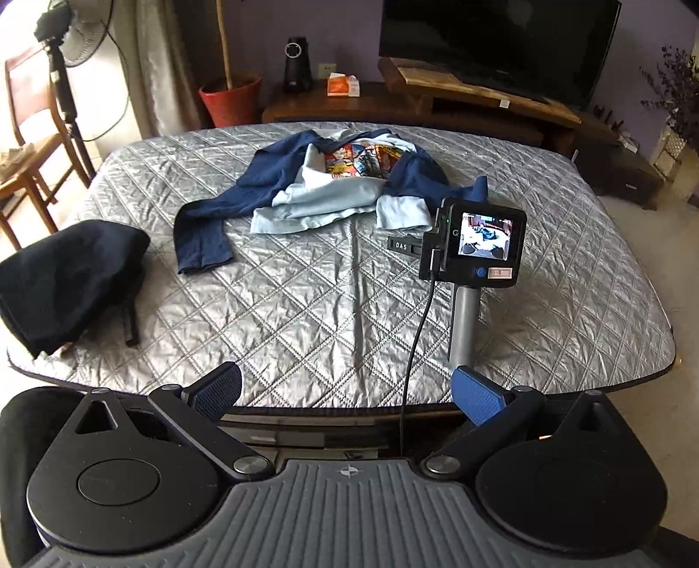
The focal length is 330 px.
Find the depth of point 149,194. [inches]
~22.0 in
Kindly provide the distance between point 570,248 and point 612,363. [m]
~0.239 m
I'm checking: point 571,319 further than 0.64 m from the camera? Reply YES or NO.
NO
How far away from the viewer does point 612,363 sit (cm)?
~37.4 cm
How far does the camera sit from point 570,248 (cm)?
~51.3 cm
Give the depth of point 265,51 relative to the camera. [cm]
~114.6 cm
